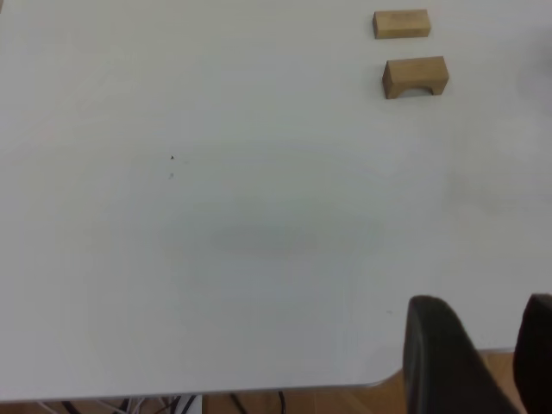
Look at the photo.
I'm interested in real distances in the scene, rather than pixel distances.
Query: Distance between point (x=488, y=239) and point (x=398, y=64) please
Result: That's roughly 20.1 cm.
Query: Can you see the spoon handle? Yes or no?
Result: No
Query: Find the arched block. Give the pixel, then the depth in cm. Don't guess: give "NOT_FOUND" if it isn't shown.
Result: (x=415, y=75), 54.6 cm
